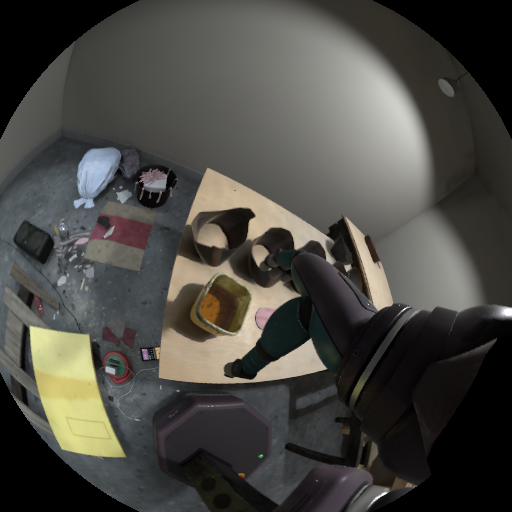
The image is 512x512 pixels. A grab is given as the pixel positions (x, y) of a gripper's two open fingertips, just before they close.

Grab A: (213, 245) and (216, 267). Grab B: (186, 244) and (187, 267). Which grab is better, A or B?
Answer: A

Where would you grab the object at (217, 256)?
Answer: [[223, 246], [223, 268]]

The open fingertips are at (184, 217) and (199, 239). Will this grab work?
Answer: Yes

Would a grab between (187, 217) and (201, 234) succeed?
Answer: Yes

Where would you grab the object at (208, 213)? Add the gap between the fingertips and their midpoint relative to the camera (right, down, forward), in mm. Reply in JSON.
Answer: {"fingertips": [[200, 211], [204, 230]], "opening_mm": 54, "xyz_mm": [-122, -81, 368]}

